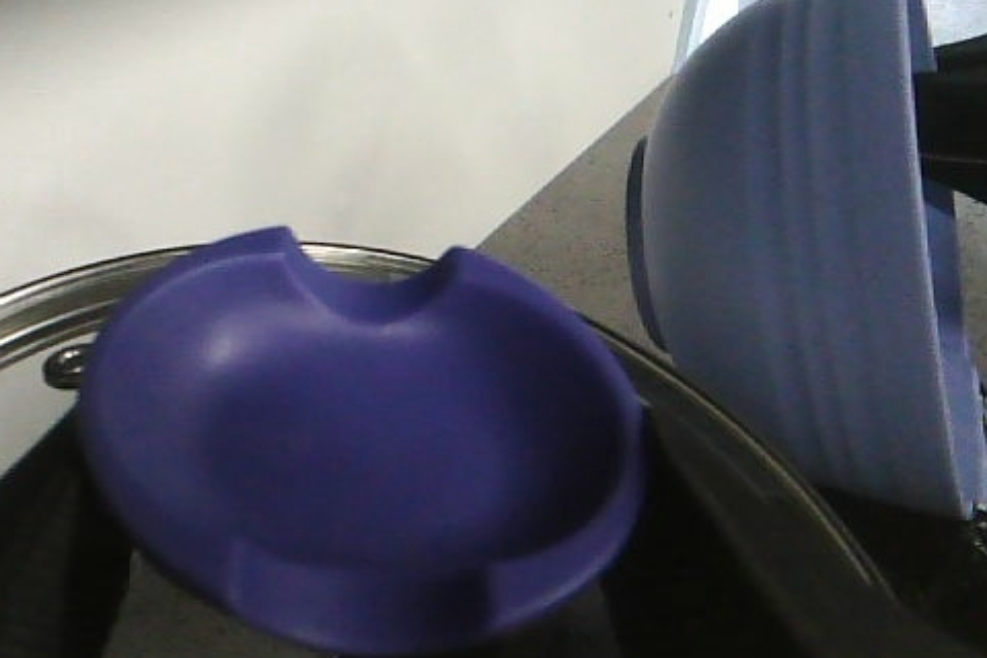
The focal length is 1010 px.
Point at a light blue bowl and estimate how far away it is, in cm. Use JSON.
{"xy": [794, 243], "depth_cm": 22.7}
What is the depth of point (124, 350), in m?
0.110
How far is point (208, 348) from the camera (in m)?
0.116
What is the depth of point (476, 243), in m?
0.666
